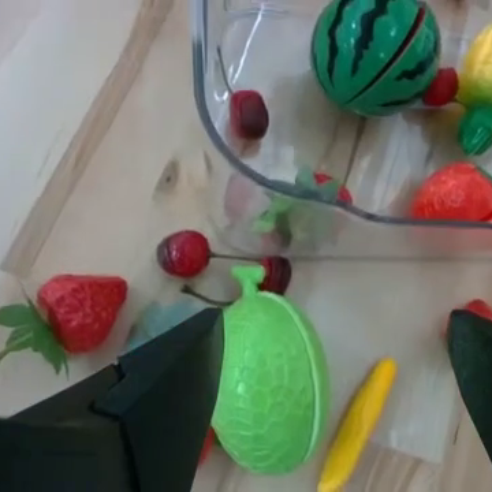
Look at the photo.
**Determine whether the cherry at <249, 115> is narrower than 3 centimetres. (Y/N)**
Y

